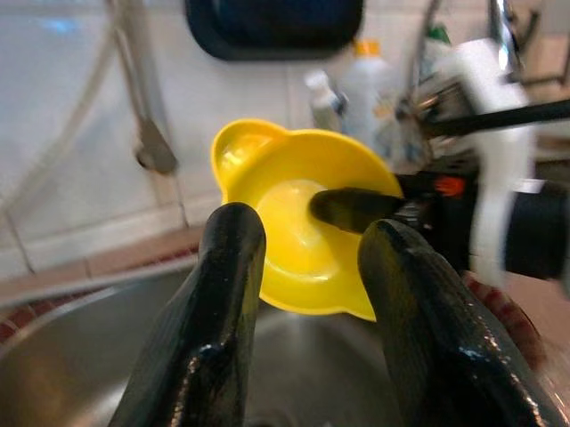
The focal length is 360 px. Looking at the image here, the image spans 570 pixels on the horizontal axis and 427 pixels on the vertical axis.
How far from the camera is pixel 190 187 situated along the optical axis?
0.496 meters

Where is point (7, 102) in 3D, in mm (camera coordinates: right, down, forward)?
(-288, -112, 364)

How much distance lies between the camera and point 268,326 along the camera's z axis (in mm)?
518

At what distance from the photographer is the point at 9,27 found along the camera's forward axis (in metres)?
0.355

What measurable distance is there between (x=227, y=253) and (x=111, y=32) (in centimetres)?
42.9

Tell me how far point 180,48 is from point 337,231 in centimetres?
34.3

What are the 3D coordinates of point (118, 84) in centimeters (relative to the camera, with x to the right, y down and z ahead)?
(-19.7, -14.7, 41.2)

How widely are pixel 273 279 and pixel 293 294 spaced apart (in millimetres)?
15

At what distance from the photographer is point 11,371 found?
12.49 inches

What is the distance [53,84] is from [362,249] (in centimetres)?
41.4

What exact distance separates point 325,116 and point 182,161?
0.201 m

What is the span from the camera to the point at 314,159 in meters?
0.230

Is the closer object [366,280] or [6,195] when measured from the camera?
[366,280]

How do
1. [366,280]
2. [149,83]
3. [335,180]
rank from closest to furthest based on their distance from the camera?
[366,280] → [335,180] → [149,83]

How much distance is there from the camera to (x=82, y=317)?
37.5cm

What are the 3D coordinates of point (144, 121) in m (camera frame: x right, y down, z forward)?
(-0.154, -0.097, 0.381)

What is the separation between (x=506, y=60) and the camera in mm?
489

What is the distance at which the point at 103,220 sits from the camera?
445 mm

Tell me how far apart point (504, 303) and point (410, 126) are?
0.448 metres

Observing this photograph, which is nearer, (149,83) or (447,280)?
(447,280)

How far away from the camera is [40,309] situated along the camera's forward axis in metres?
0.358

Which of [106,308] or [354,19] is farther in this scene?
[354,19]

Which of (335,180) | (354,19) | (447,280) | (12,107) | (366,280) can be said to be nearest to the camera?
(447,280)
